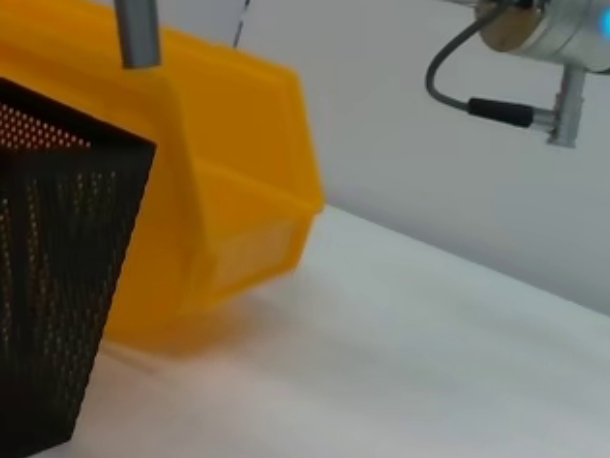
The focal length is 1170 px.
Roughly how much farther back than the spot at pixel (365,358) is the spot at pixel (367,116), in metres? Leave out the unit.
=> 0.310
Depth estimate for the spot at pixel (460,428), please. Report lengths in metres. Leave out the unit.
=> 0.538
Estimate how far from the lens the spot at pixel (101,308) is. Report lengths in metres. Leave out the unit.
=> 0.408
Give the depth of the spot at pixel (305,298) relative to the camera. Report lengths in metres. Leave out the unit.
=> 0.659
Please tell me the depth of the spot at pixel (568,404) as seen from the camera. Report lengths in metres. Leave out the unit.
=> 0.614
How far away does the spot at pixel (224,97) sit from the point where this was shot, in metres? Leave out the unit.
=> 0.609
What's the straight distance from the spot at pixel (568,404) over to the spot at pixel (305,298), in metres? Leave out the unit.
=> 0.154
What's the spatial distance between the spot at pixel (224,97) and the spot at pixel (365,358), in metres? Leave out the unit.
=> 0.152
